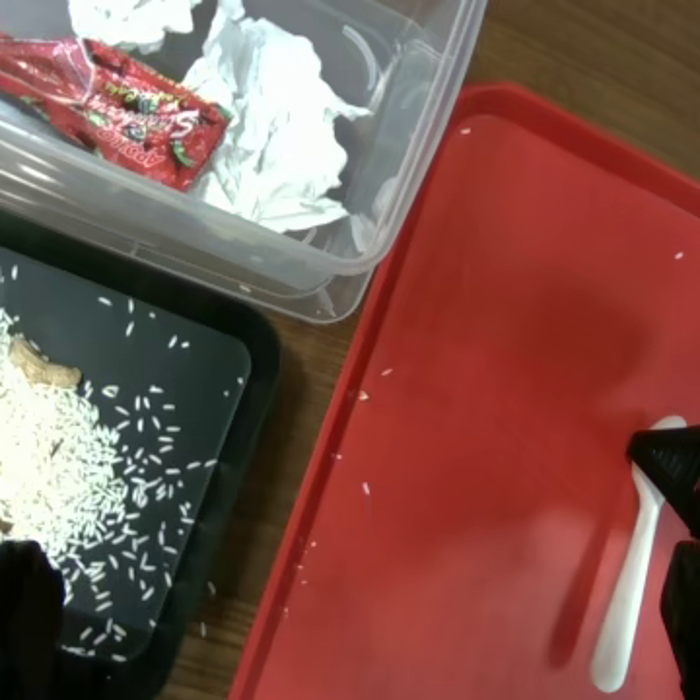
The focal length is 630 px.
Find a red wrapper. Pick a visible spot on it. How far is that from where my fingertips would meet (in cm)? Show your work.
Where the fingertips would meet: at (356, 574), depth ≈ 9.5 cm
Red wrapper: at (117, 107), depth ≈ 30.0 cm
Ahead = object depth - fingertip depth = 30.0 - 9.5 = 20.5 cm
Right of the fingertips ≈ -11.7 cm
Down from the fingertips ≈ -15.0 cm
Total distance = √(ahead² + right² + down²) = √(20.5² + (-11.7)² + (-15.0)²) = 28.0 cm
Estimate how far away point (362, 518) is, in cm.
33.1
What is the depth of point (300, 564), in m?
0.319
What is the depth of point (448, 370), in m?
0.354
